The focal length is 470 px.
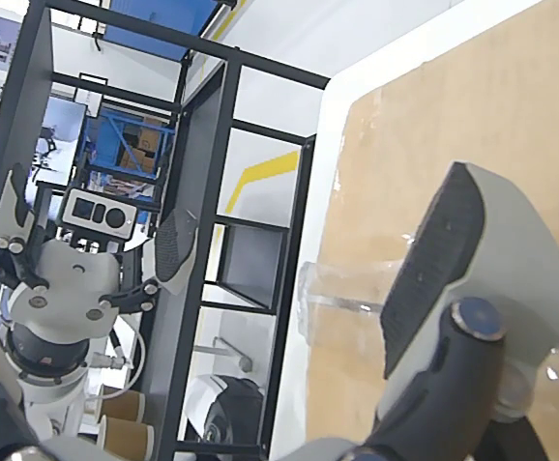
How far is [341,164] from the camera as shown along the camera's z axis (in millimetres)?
276

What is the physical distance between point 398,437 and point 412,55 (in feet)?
0.668

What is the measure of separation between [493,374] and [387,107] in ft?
0.616

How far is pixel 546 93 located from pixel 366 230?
0.346 feet

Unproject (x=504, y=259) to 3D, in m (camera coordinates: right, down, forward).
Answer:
(0.037, 0.005, 0.086)

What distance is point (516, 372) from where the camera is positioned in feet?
0.293

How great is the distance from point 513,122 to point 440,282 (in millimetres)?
110

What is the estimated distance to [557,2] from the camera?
0.533ft

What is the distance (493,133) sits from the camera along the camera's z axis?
0.587ft

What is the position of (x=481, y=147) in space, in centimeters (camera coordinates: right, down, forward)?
(7.5, -3.0, 18.4)

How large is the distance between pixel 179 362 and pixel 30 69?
1.615 ft

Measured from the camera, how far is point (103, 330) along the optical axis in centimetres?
32.3

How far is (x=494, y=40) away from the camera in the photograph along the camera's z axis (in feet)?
0.615

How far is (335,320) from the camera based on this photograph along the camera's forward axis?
0.254 m

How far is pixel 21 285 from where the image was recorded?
29.3 cm

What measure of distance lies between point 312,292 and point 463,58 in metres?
0.144

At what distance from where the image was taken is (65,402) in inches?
13.88

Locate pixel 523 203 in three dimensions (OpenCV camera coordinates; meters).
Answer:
(0.044, -0.004, 0.091)
